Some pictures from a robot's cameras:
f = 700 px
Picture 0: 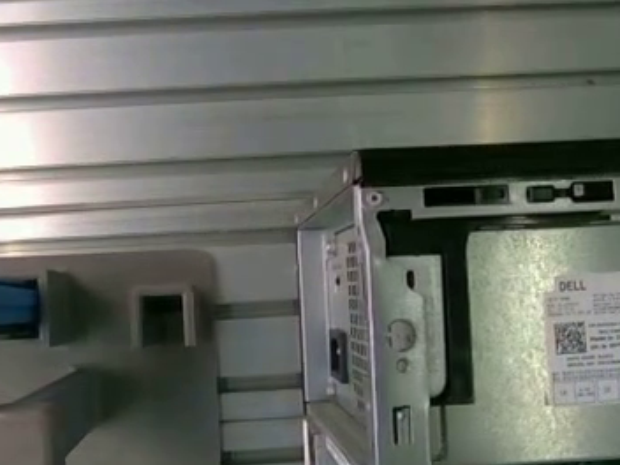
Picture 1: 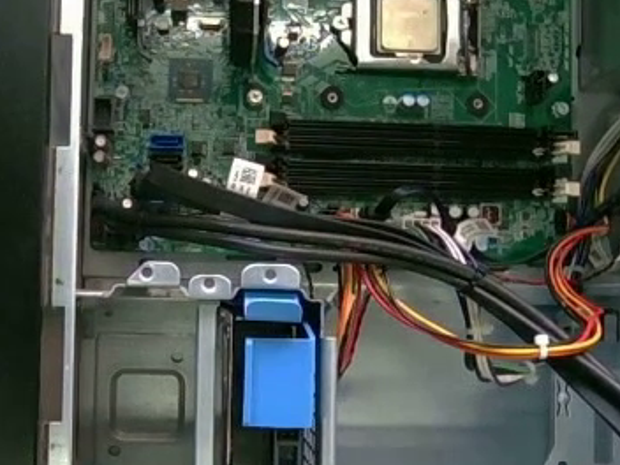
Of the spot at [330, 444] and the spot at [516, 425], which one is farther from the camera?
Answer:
the spot at [516, 425]
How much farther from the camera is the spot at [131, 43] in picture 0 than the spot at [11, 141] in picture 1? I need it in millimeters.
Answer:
197 millimeters
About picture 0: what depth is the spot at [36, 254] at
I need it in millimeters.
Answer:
362 millimeters
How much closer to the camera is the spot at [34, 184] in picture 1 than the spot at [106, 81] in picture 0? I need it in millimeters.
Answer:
194 millimeters
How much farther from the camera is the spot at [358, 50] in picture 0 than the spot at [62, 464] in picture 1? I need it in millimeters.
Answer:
213 millimeters
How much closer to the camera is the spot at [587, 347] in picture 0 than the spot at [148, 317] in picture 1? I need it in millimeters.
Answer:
119 millimeters
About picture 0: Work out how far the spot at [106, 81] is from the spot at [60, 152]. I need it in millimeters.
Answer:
46 millimeters
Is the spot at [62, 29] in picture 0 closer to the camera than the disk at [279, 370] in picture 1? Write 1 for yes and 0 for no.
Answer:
0
